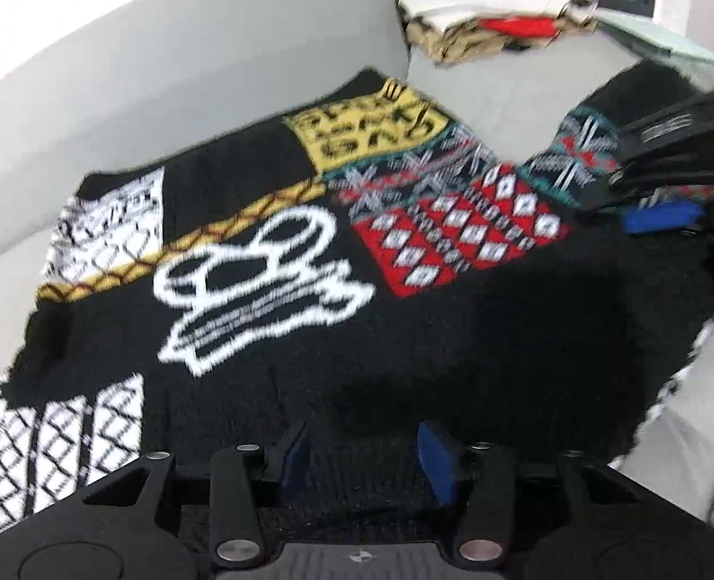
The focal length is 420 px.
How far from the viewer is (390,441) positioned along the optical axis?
19.1cm

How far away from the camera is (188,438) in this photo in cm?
21.0

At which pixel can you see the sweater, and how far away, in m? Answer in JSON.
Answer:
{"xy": [303, 294], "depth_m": 0.282}

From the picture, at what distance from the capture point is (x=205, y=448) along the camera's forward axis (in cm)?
20.4

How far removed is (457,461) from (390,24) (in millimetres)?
577

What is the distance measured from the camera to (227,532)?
0.199ft

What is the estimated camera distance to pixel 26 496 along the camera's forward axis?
0.182 metres

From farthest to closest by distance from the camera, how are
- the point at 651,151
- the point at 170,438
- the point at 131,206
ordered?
the point at 131,206
the point at 170,438
the point at 651,151

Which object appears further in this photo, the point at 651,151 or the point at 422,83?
the point at 422,83

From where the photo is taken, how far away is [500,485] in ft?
0.249

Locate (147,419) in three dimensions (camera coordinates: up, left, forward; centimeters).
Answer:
(-7.7, 13.0, 22.3)

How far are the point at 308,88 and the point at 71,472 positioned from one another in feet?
1.682

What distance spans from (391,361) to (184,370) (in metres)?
0.134

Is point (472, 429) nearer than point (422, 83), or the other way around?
point (472, 429)

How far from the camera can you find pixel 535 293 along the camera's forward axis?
23.5 cm

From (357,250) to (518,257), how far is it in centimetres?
11.6

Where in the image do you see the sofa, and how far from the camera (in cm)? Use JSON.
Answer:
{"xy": [165, 67], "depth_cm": 45.5}

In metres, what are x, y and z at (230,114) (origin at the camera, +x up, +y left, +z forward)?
(0.239, 0.171, 0.508)

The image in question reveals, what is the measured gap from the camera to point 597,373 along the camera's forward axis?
0.627 ft
